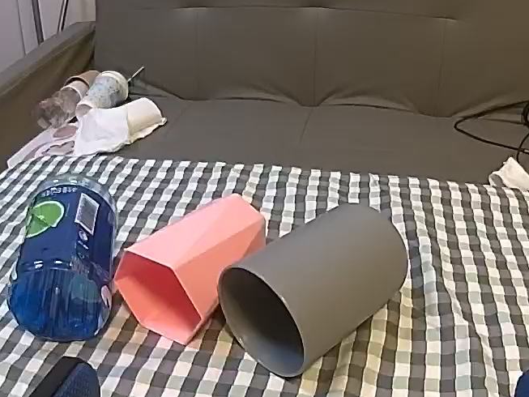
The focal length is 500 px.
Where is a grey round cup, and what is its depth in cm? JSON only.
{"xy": [289, 302], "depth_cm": 24.3}
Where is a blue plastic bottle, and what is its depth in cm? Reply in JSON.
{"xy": [59, 298], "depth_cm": 26.8}
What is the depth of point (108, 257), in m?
0.303
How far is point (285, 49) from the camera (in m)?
1.113
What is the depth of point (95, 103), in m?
1.006
